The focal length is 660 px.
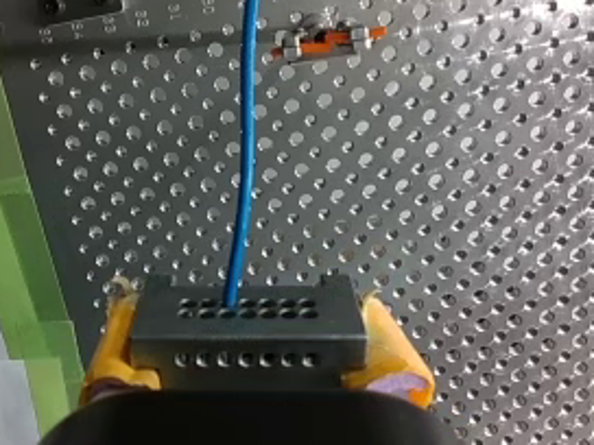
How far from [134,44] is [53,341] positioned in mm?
211

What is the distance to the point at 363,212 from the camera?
420mm

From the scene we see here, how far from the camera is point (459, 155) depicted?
0.410 meters

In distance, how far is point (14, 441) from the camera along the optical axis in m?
0.472

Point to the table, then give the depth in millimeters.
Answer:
(479, 223), 422 millimeters

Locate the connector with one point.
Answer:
(252,347)

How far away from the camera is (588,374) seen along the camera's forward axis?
45.4 centimetres

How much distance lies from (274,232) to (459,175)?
119 millimetres

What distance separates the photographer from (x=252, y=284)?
0.433 meters

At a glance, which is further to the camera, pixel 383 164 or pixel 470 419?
pixel 470 419

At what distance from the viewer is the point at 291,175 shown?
1.351 ft

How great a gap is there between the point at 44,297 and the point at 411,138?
0.865 feet

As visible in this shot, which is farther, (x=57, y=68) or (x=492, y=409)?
(x=492, y=409)

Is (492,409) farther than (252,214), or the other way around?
(492,409)

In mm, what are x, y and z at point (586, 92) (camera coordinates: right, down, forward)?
(166, -75, 400)

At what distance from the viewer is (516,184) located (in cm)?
41.6

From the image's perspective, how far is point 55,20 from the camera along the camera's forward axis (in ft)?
1.246

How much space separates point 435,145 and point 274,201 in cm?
10.5

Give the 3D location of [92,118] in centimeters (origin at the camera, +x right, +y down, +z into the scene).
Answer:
(-12.7, -6.5, 40.1)
